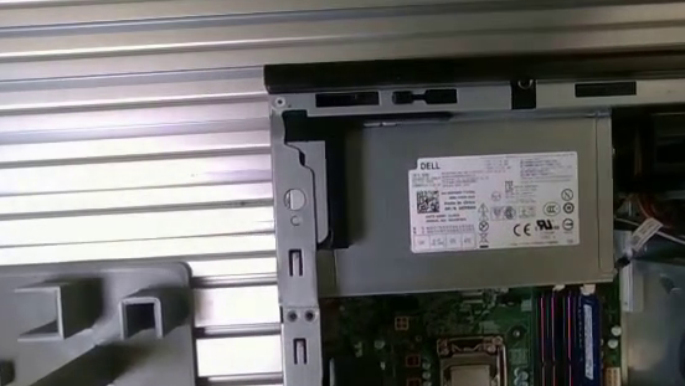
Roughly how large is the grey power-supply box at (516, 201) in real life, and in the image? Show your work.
Actual size ≈ 12.2 cm
Opposite edges: (347, 209), (611, 197)
Apparent size = √((611 - 347)² + (209 - 197)²) = 264 px
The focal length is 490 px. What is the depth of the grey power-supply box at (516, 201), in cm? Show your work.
Depth = focal length × actual size / apparent size = 490 × 12.2 / 264 = 22.6 cm
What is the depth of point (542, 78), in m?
0.210
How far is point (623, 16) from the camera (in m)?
0.364
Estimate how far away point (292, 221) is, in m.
0.208
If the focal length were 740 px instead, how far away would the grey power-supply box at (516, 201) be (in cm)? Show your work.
Depth = focal length × actual size / apparent size = 740 × 12.2 / 264 = 34.2 cm
